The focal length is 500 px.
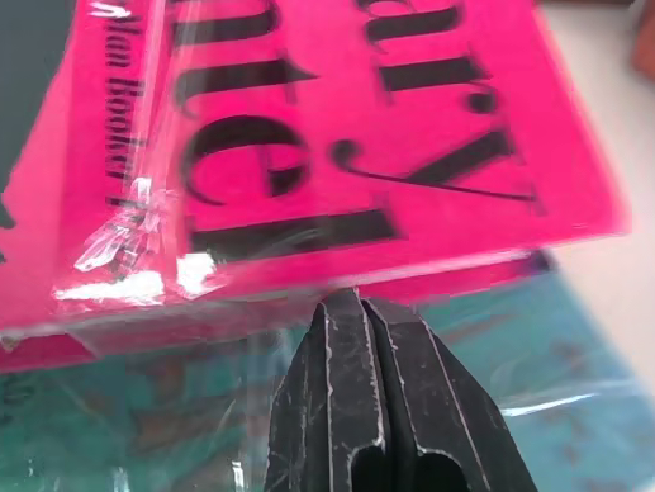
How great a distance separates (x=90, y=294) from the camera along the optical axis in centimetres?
9.2

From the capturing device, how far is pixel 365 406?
6.4cm

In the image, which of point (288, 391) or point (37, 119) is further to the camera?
point (37, 119)

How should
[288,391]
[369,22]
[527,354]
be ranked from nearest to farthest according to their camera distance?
[288,391] < [369,22] < [527,354]

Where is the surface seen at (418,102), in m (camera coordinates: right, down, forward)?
(0.020, -0.032, 0.113)

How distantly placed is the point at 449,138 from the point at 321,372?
2.51 inches

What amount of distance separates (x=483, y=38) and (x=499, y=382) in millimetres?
97

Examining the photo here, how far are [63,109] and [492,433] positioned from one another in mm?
102

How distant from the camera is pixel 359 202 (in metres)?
0.103

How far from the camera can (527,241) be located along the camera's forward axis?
3.99 inches

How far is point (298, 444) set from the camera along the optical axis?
6.0 cm

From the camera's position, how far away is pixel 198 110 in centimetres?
10.9

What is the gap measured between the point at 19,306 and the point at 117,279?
0.68 inches

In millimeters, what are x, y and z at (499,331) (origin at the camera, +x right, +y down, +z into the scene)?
(56, 28, 162)

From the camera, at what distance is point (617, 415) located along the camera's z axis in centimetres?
15.3

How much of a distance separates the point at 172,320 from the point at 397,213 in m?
0.050

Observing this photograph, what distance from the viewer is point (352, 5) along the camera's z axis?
122mm

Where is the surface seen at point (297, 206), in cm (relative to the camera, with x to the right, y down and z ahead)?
(-0.6, -0.8, 10.2)

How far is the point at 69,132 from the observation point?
0.343 ft

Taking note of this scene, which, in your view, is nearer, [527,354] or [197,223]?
[197,223]

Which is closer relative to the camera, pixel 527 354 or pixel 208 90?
pixel 208 90

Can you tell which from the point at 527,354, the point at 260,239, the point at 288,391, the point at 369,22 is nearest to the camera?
the point at 288,391

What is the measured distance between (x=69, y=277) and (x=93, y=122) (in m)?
0.035
